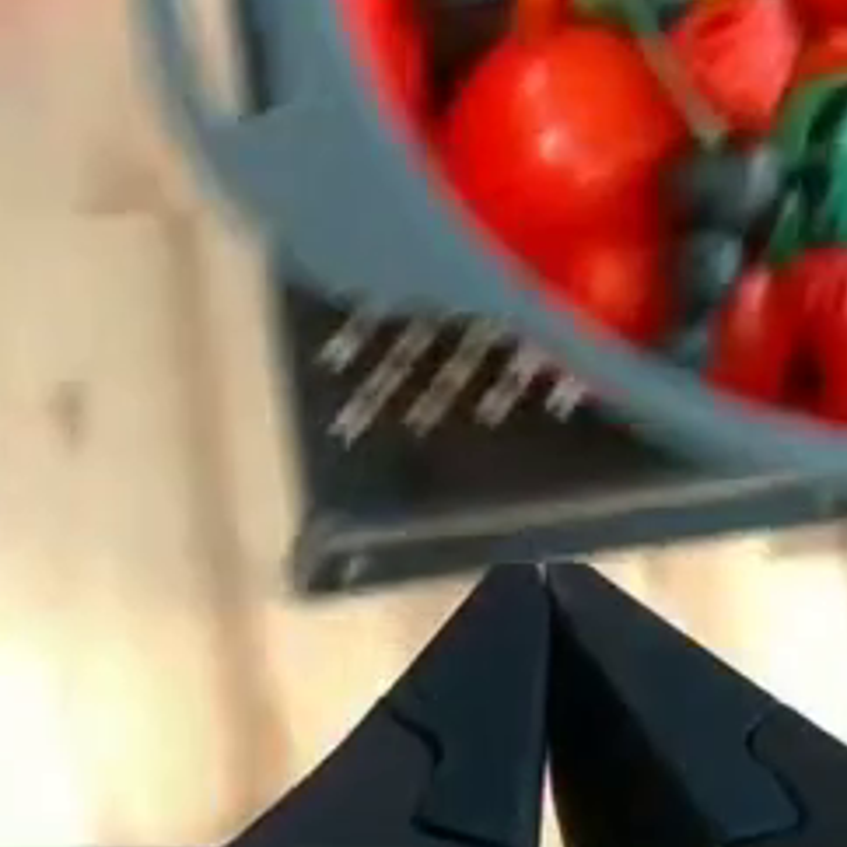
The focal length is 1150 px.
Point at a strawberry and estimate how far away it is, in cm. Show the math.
Location: (736, 36)
Opposite edges: (712, 1), (780, 103)
Size in the image = √((780 − 712)² + (103 − 1)²) = 123 px
Real size ≈ 2.3 cm
Distance from the camera = focal length × real size ÷ size in the image = 1150 × 2.3 ÷ 123 = 21.5 cm
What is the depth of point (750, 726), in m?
0.07
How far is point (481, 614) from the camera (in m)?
0.09
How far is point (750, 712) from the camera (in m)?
0.07
